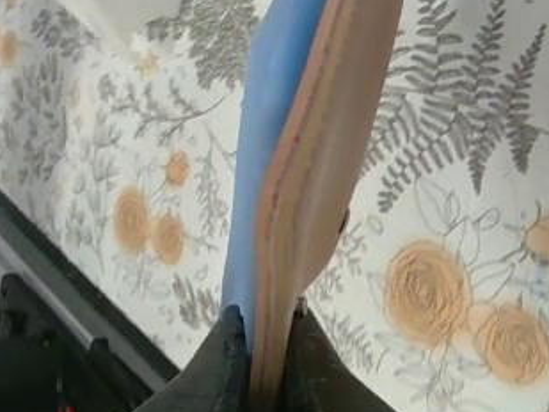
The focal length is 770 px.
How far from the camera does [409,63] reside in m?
0.30

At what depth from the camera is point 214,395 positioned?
0.321 ft

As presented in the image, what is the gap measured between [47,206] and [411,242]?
0.32 meters

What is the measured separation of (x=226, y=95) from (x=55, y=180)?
19.4 cm

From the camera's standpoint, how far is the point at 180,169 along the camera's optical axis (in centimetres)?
41.5

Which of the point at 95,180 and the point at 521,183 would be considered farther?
the point at 95,180

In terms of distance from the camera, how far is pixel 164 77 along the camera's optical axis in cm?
42.6

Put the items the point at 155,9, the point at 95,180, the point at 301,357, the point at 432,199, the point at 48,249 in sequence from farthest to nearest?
the point at 48,249, the point at 95,180, the point at 155,9, the point at 432,199, the point at 301,357

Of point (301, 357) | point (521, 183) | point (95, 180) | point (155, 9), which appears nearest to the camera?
point (301, 357)

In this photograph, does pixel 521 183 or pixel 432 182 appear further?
pixel 432 182

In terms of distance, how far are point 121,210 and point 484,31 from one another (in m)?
0.26

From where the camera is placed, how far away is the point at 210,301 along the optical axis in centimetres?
39.4

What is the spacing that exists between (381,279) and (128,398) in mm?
206

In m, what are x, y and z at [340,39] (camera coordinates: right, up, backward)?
(0.008, 0.021, -0.100)

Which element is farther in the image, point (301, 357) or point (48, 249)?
point (48, 249)

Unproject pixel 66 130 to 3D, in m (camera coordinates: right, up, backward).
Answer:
(-0.139, 0.050, -0.516)

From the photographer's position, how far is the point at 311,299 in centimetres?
33.8

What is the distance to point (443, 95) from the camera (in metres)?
0.29

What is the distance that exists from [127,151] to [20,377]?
6.15 inches

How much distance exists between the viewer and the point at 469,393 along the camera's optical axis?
10.90 inches

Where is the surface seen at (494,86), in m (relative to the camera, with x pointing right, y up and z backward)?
(0.077, 0.042, -0.270)

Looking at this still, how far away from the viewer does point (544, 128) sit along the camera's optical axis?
25.6 cm

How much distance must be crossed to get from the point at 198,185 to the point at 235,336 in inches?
11.12
